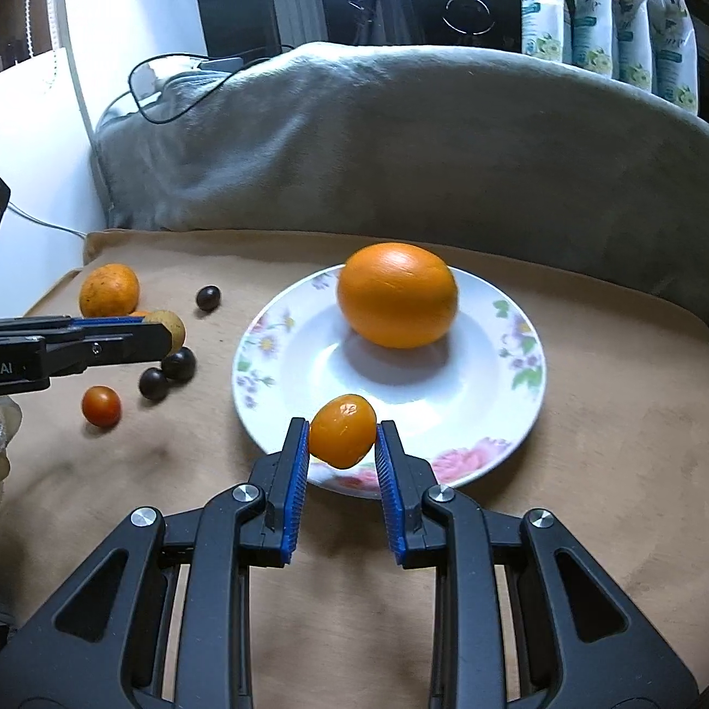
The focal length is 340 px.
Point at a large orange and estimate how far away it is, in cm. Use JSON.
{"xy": [397, 291], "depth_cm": 17.9}
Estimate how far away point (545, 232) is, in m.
0.224
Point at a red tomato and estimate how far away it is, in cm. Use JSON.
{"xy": [101, 404], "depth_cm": 19.4}
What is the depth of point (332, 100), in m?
0.210
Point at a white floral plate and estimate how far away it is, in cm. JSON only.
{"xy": [461, 397], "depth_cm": 18.2}
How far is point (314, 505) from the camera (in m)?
0.155
